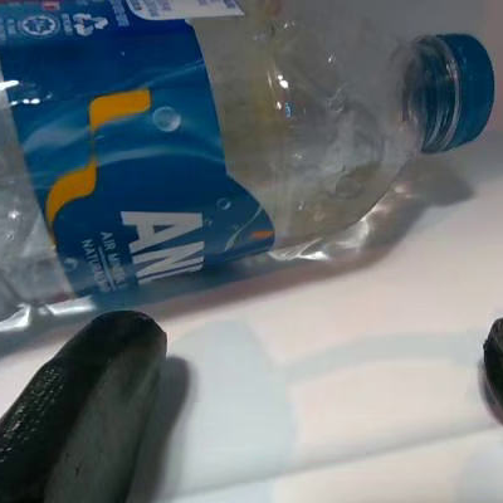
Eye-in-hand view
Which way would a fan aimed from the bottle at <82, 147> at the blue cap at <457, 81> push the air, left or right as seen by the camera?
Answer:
Right
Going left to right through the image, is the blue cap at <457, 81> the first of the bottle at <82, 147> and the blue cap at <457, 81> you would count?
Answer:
No
